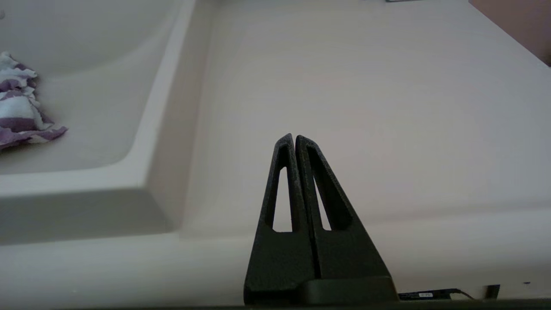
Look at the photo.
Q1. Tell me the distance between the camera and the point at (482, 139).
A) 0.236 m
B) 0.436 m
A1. A)

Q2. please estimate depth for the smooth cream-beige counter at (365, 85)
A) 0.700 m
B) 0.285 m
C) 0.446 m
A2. B)

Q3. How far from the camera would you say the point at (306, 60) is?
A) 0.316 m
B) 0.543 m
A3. A)

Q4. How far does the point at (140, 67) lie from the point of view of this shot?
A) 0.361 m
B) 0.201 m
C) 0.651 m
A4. A)

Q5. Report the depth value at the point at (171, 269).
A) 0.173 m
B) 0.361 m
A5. A)

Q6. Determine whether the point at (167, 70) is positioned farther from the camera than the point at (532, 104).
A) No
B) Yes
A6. A)

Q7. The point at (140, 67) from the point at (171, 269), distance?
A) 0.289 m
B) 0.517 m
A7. A)

